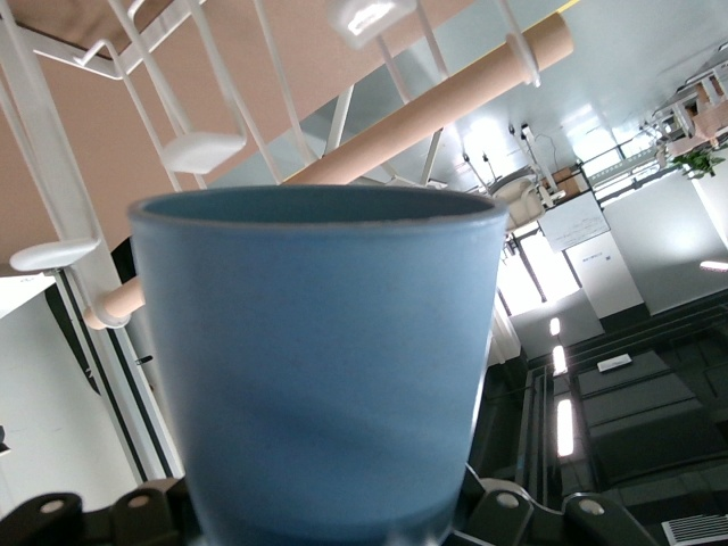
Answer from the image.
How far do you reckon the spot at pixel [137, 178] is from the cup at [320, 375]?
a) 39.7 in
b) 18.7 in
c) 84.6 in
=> b
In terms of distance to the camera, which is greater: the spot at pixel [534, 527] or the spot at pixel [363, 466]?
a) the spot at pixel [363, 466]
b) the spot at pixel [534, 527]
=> b
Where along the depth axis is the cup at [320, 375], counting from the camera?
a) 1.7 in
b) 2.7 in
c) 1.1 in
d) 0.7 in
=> b
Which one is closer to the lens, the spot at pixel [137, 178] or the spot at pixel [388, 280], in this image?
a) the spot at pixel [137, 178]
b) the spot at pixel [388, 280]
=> b
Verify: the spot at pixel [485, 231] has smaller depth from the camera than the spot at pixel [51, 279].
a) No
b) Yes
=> b
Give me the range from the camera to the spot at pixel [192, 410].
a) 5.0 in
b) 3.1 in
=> b
